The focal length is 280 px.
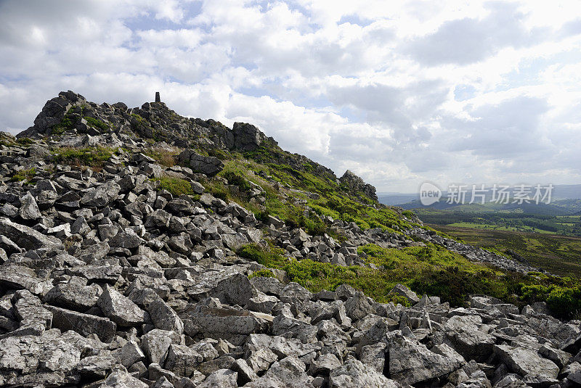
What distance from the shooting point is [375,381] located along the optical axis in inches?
233

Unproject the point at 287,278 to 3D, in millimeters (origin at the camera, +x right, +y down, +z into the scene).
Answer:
(-141, 4706, 15516)

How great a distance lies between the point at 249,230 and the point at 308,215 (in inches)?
512

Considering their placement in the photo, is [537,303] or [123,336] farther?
[537,303]

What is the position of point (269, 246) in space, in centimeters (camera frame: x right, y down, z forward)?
(-157, 383, 2053)

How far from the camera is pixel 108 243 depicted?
528 inches

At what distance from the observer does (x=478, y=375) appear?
646cm

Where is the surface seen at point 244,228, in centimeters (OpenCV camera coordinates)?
(-344, 254, 2088)

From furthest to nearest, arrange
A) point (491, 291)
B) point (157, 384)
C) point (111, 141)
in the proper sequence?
point (111, 141), point (491, 291), point (157, 384)

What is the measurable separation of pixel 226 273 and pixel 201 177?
57.3 ft

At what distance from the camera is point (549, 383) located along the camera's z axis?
5.85m

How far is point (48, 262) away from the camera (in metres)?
9.74

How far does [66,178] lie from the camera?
57.8 feet

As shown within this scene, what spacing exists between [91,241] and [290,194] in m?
32.3

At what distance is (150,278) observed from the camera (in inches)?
413

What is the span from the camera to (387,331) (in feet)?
26.8

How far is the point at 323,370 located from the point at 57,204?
16.7 meters

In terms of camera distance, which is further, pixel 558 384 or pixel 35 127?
pixel 35 127

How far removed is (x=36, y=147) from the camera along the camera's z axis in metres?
22.4

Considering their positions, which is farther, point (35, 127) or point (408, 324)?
point (35, 127)

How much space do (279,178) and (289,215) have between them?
39244mm

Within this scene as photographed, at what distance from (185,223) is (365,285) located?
11769mm

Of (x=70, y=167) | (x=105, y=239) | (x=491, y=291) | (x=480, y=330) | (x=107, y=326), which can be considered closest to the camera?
(x=107, y=326)
